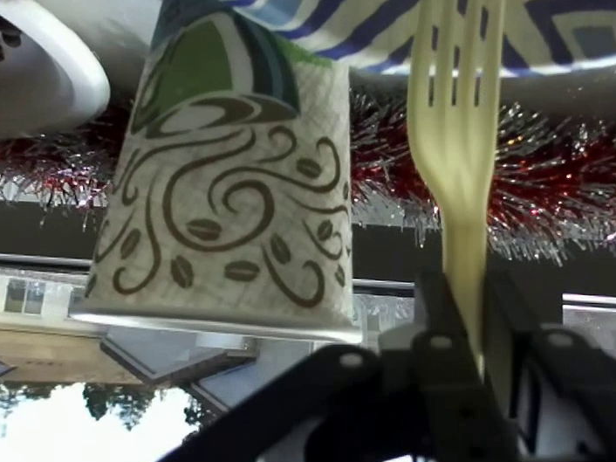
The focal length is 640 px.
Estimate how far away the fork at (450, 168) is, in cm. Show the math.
Physical span: about 2.0 cm
Edges: (416, 166), (493, 171)
Span in the image = sqrt((493 - 416)^2 + (171 - 166)^2) = 77 px
Depth = focal length * physical span / span in the image = 640 * 2.0 / 77 = 16.6 cm
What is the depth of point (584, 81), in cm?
26.6
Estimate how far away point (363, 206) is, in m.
0.319
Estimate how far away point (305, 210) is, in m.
0.175
